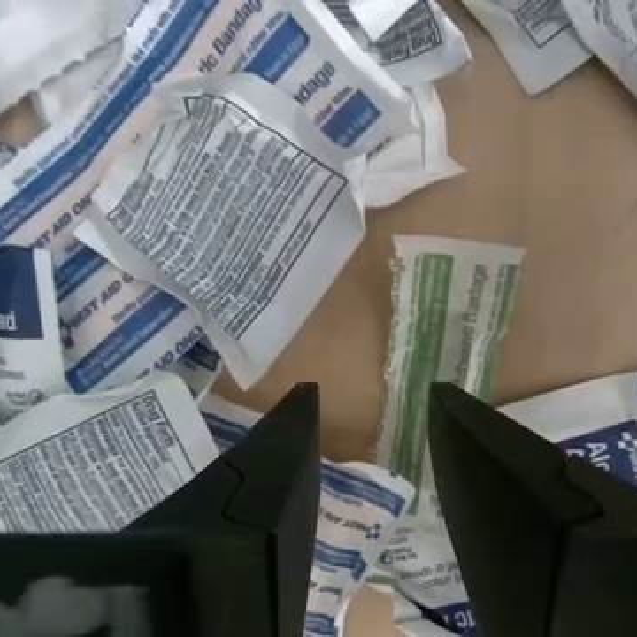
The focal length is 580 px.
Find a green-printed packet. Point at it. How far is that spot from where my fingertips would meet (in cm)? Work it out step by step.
Where the fingertips would meet: at (389, 416), depth ≈ 10.9 cm
Green-printed packet: at (448, 328), depth ≈ 11.6 cm
Ahead = object depth - fingertip depth = 11.6 - 10.9 = 0.7 cm
Right of the fingertips ≈ 1.3 cm
Down from the fingertips ≈ -1.6 cm
Straight-line distance = √(ahead² + right² + down²) = √(0.7² + 1.3² + (-1.6)²) = 2.2 cm
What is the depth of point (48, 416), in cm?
10.9
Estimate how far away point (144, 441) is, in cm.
11.0
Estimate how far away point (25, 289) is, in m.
0.109
